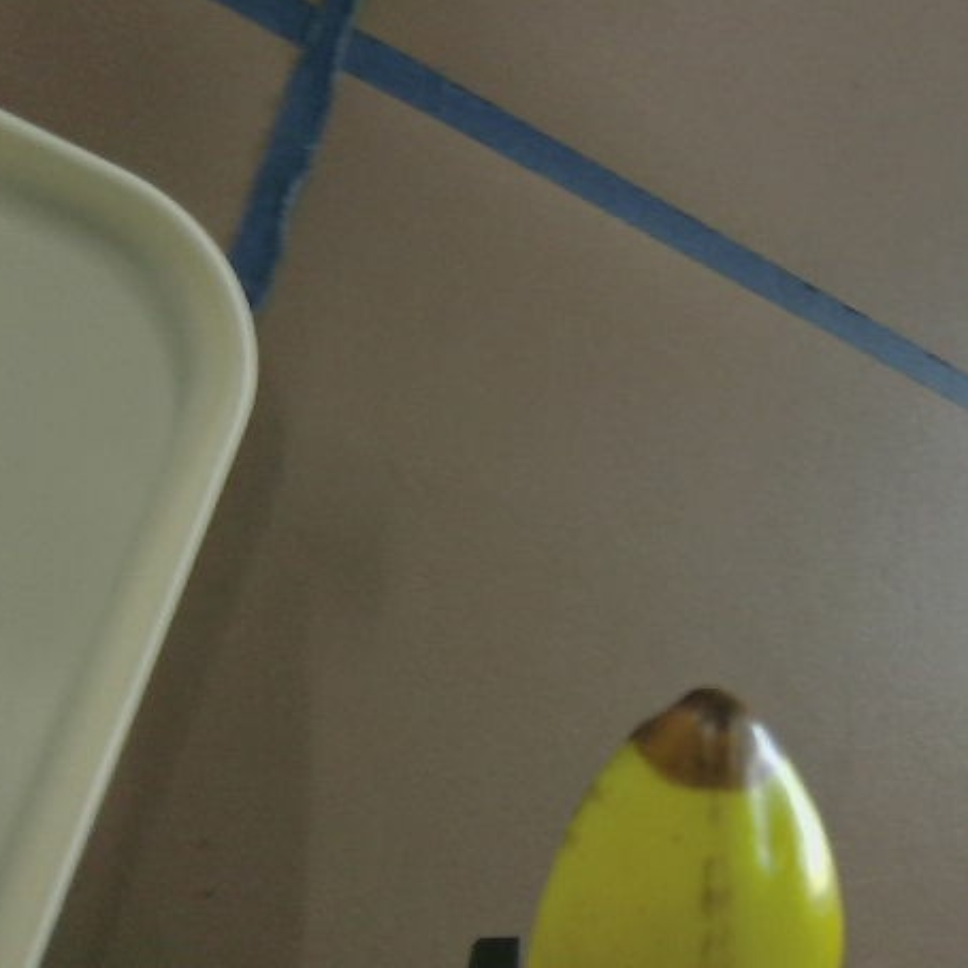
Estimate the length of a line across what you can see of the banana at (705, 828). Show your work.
True size ≈ 2.9 cm
Edge pixels: (570, 828), (821, 828)
Size in the image = 821 − 570 = 251 px
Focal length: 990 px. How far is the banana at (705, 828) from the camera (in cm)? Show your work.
Distance from the camera = focal length × true size / size in the image = 990 × 2.9 / 251 = 11.4 cm
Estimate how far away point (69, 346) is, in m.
0.180
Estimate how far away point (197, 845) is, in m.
0.194
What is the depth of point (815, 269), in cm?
27.2
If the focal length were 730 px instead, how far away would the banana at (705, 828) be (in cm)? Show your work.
Distance from the camera = focal length × true size / size in the image = 730 × 2.9 / 251 = 8.4 cm
